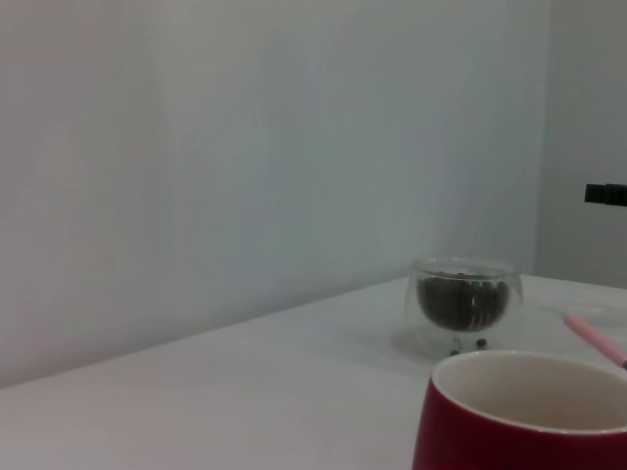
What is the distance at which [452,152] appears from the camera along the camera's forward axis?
2.984 ft

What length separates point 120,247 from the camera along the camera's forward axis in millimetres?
528

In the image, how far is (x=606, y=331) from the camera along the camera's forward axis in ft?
1.962

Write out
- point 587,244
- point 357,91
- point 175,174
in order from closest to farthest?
point 175,174
point 357,91
point 587,244

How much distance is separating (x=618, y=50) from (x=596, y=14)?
75 millimetres

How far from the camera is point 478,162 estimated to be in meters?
0.975

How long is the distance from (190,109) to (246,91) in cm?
7.1

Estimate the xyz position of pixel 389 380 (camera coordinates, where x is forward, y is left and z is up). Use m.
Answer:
(0.474, -0.065, -0.113)

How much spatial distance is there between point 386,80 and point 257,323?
1.180 feet

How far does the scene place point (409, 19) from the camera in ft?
2.559

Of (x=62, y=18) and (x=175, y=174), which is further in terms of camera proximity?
(x=175, y=174)

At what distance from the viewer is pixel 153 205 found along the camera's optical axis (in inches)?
21.46

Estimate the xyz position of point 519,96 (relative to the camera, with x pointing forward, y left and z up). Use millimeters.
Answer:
(1043, -368, 245)

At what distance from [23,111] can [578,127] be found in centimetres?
95.6

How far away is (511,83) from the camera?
1014 millimetres

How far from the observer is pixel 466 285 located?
1.594ft

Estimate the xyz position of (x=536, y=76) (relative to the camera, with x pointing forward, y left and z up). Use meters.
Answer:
(1.079, -0.411, 0.289)

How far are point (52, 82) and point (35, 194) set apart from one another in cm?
8.7

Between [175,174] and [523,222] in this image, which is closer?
[175,174]

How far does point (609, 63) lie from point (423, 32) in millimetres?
438

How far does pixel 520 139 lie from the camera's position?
1.073m

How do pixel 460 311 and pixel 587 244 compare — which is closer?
pixel 460 311

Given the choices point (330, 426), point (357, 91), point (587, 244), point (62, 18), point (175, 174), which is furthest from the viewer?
point (587, 244)
